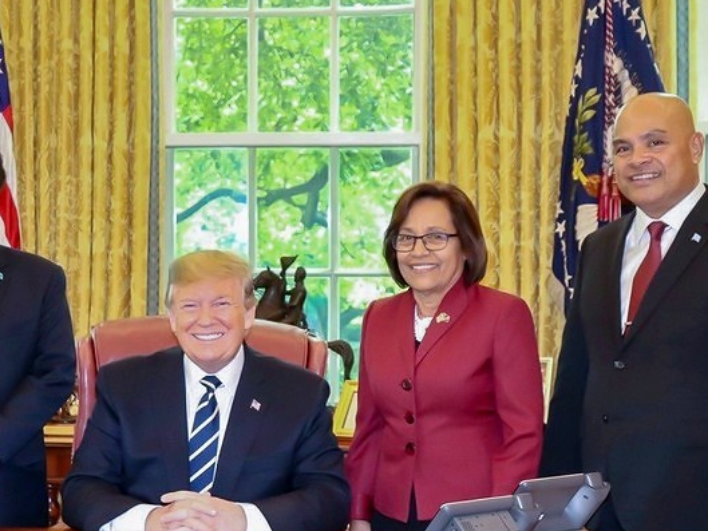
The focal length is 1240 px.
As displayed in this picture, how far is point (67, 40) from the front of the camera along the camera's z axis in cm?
496

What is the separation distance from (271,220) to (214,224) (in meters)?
0.24

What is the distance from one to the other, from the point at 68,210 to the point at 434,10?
166 centimetres

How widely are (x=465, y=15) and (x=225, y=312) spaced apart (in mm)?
2513

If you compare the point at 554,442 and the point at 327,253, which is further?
the point at 327,253

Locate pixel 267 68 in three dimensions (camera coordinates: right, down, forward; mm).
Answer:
(-367, -830, 5229)

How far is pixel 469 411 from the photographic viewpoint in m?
2.90

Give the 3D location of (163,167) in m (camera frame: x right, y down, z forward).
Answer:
(-0.78, -0.40, 5.07)

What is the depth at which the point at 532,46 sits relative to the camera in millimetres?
4760

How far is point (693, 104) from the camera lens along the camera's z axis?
476 cm

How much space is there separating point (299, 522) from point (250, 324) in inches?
19.6

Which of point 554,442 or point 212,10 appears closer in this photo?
point 554,442

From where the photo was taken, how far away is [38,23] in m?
5.00

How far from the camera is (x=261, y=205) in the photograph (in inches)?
206

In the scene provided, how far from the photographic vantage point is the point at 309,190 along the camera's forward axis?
5.22 meters

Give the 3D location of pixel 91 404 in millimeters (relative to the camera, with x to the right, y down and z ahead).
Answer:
(-655, 348, 3080)

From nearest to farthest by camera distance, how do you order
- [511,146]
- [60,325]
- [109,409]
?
[109,409] < [60,325] < [511,146]

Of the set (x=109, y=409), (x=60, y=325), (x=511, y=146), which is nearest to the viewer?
(x=109, y=409)

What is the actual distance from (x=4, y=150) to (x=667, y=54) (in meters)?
2.54

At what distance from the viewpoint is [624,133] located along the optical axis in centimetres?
289

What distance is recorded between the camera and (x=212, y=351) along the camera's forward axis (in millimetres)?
2634

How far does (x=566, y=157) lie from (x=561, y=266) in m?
0.40
